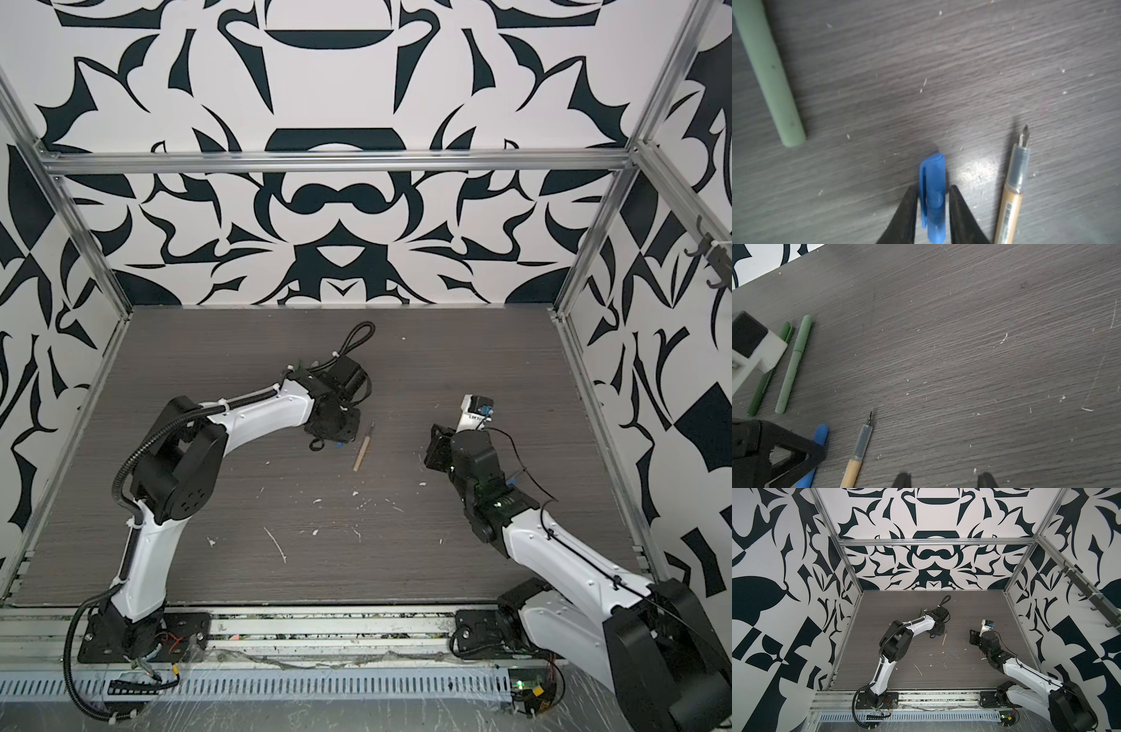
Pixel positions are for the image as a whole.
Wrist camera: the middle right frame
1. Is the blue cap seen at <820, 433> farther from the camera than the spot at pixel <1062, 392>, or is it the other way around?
blue cap seen at <820, 433>
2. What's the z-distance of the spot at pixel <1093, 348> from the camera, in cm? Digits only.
20.2
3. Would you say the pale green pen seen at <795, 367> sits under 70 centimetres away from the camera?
yes
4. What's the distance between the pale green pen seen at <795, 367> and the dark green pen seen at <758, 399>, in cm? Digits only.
6.5
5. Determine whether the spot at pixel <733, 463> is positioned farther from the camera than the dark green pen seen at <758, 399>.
no
